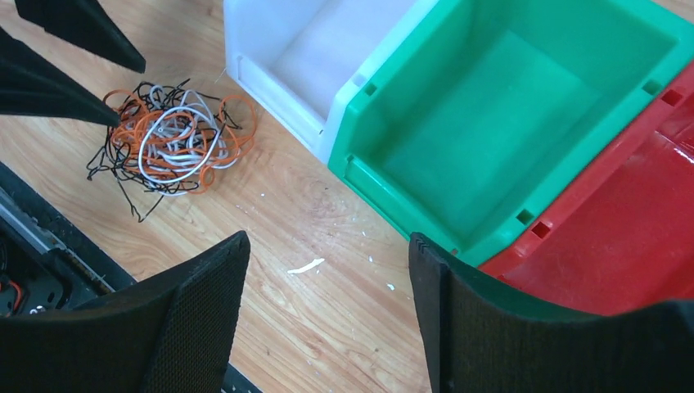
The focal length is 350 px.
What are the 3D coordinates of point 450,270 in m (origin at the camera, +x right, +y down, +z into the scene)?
(0.030, 0.021, 0.097)

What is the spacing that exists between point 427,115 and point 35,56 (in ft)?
0.824

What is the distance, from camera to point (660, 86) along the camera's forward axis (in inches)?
6.82

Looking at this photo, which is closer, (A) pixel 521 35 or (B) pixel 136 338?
(B) pixel 136 338

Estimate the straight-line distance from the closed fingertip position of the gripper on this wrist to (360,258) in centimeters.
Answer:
13.9

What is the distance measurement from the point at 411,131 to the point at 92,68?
342mm

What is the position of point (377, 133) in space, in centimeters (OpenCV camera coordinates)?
(2.5, -4.5, 25.9)

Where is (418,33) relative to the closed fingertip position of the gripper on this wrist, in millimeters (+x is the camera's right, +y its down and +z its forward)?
(50, -113, 56)

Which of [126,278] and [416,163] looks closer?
[416,163]

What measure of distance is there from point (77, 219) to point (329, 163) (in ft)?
0.941

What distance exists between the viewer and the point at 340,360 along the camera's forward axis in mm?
280

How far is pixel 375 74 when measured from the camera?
0.689 feet

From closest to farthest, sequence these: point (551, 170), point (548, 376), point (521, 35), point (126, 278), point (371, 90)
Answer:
point (548, 376) < point (551, 170) < point (371, 90) < point (521, 35) < point (126, 278)

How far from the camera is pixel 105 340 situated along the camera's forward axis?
5.9cm

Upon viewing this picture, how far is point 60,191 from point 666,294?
20.94 inches

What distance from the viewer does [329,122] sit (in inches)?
9.18

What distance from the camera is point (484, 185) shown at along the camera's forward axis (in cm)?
26.2

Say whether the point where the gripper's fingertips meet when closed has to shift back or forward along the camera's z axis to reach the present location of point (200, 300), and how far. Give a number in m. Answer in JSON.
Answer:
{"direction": "back", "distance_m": 0.052}

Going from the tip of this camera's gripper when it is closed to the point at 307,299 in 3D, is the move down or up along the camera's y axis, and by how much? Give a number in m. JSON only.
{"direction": "down", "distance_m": 0.067}

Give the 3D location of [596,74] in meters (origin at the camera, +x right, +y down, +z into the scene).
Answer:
(0.168, -0.080, 0.232)

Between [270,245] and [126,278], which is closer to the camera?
[270,245]

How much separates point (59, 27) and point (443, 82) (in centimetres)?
27.4

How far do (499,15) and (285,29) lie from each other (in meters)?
0.168

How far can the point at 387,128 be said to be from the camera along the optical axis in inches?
10.62

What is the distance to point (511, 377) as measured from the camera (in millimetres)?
62

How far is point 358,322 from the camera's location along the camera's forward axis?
0.917 feet

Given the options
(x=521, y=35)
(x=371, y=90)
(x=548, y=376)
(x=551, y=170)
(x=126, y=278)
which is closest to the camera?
(x=548, y=376)
